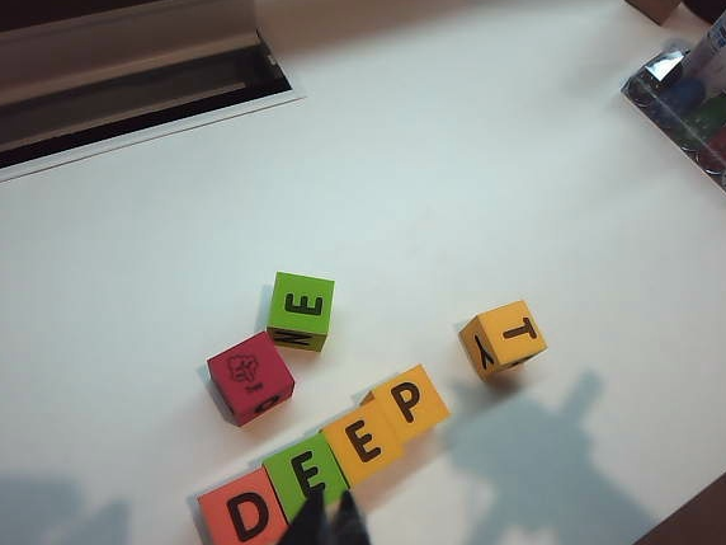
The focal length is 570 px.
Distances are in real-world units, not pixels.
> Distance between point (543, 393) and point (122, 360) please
Approximately 383mm.
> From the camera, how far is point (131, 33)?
Approximately 602mm.
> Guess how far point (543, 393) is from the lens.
Approximately 549mm.
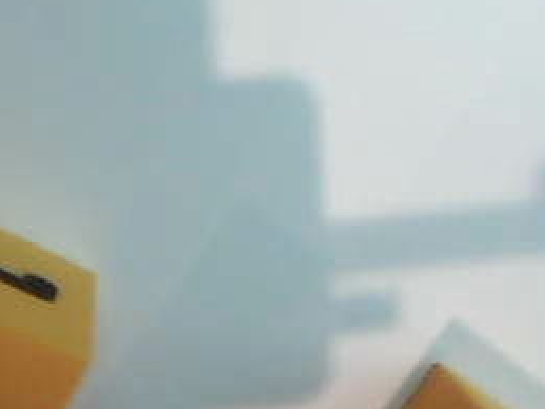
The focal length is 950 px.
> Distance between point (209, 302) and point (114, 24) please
Approximately 56mm.
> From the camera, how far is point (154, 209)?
Approximately 185mm.
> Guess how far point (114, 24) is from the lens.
Approximately 176mm.
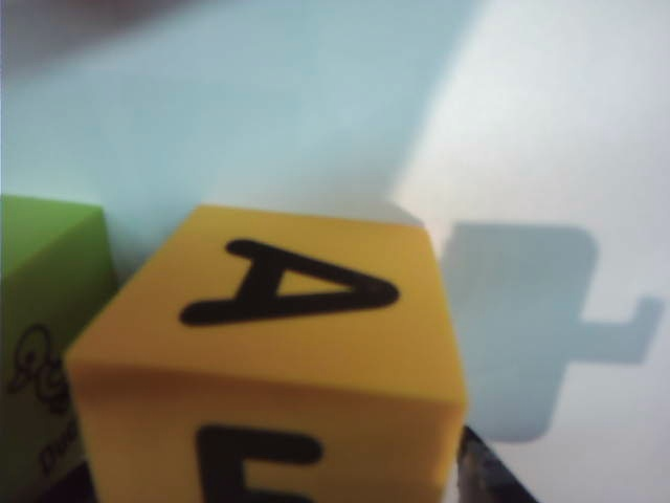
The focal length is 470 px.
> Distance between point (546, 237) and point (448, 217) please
Approximately 22mm.
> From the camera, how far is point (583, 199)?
Approximately 98mm.
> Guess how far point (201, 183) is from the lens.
Approximately 102mm.
